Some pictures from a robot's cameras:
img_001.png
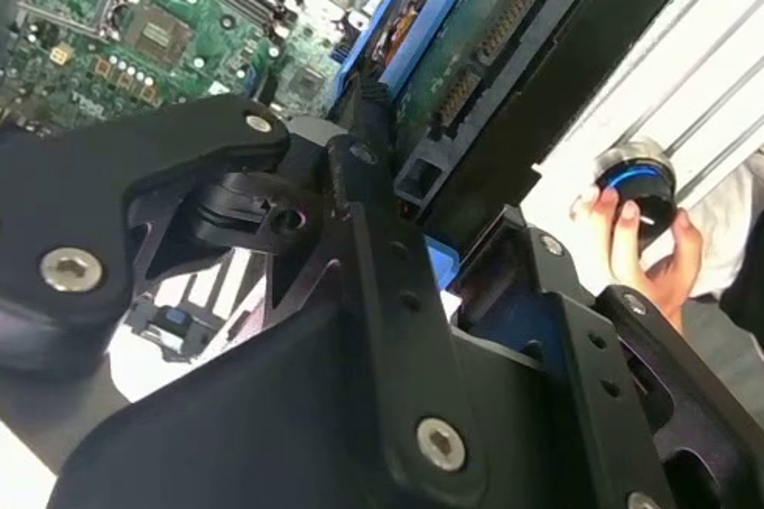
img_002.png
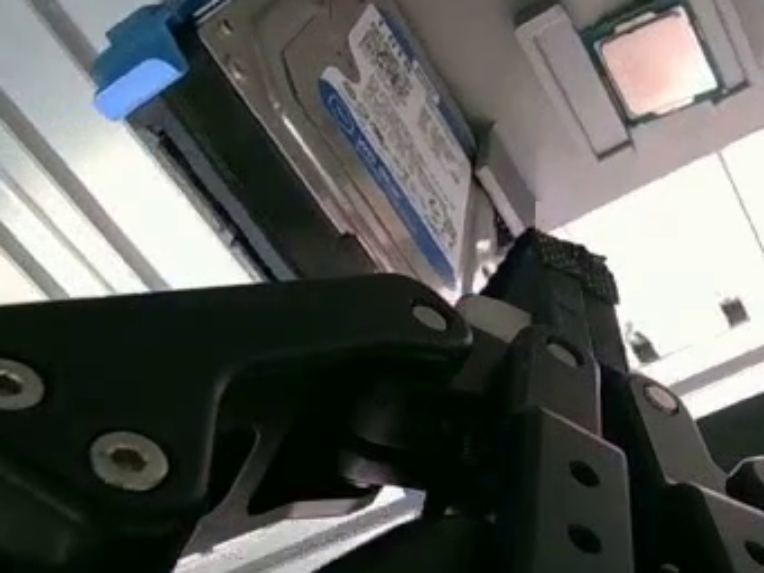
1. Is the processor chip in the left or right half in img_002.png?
Right
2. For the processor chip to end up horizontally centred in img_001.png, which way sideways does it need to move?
Right
